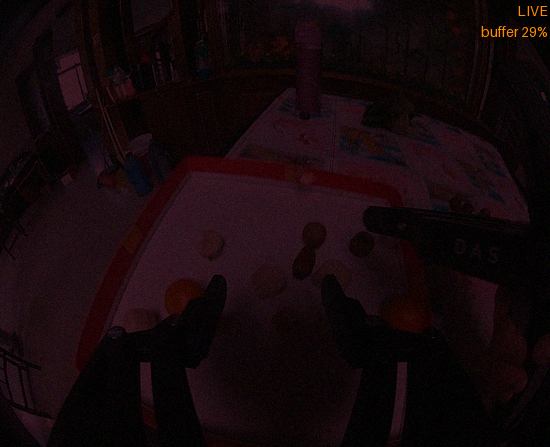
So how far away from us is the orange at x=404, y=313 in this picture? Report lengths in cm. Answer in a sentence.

It's roughly 12.1 cm from the lens.

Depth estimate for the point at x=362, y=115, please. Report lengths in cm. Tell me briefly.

Somewhere near 44.5 cm.

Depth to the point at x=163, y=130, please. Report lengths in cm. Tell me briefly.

Estimated at 130.8 cm.

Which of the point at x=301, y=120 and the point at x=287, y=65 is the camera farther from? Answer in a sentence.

The point at x=287, y=65 is further.

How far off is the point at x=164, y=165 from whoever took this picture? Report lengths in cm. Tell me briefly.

Close to 138.2 cm.

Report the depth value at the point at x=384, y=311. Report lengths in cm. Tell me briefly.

14.9 cm, roughly.

